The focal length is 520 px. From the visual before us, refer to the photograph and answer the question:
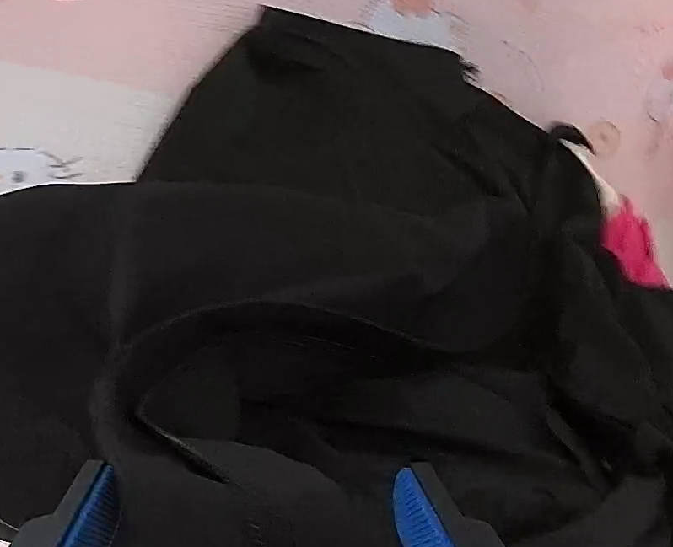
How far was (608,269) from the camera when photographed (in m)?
0.411

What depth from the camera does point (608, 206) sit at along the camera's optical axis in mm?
504

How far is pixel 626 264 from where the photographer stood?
45.7cm

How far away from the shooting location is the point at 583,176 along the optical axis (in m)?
0.518

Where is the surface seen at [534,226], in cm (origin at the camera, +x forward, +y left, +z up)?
(44.4, -17.9, 4.5)

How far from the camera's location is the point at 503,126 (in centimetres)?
54.7

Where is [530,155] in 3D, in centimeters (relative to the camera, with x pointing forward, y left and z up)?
(53.3, -21.4, 13.1)

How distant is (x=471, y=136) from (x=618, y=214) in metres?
0.180

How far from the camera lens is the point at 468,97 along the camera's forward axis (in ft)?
1.792

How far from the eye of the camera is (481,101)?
1.827 feet

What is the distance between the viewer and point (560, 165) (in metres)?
0.525

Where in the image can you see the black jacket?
(262, 278)
